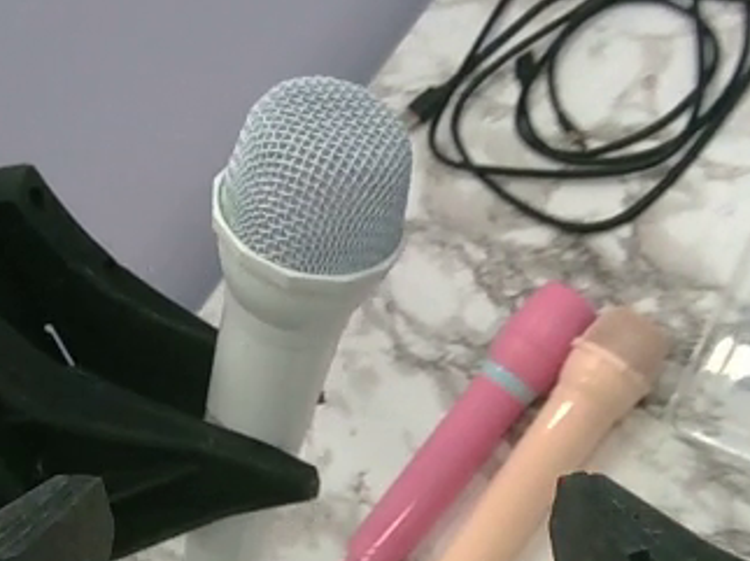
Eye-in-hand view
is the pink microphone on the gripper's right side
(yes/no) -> yes
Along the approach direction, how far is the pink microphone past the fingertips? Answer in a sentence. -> Moving straight along its axis, the tool tip reaches the level of the pink microphone after 23.0 centimeters.
